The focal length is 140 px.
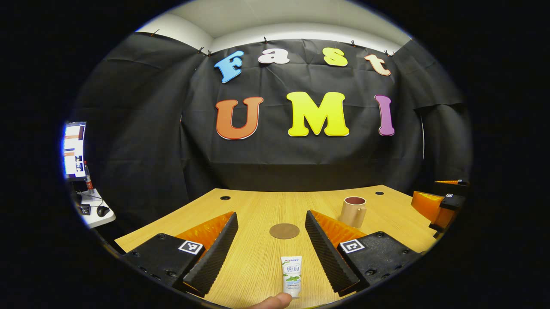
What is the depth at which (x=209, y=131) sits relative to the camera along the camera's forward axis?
0.721m

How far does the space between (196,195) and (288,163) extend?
0.595 meters

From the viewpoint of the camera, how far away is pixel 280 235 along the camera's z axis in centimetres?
32.3

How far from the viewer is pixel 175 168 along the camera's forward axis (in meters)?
0.658

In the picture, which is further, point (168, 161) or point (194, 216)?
point (168, 161)

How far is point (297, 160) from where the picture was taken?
67.7 cm

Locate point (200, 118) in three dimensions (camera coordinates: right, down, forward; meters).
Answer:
(-0.438, -0.273, 0.710)

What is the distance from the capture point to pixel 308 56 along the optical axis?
0.670m

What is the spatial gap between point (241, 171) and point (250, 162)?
7.4cm

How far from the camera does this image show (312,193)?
65.4cm

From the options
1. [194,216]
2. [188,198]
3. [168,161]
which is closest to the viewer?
[194,216]

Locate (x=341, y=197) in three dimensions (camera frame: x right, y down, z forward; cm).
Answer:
(32.8, 21.1, 57.3)

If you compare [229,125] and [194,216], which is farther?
[229,125]

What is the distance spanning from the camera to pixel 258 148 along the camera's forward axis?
27.28 inches

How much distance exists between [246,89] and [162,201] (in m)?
0.894

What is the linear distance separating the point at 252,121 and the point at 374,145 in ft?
2.307

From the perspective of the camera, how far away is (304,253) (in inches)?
9.54

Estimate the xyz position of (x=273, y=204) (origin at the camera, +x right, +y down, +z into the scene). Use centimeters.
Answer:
(0.4, 22.0, 53.8)

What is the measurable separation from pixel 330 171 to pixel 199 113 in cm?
84.1

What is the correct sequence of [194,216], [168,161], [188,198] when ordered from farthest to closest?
[188,198] → [168,161] → [194,216]

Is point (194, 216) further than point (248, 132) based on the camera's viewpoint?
No

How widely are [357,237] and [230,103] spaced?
0.827 metres

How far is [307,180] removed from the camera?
686 millimetres
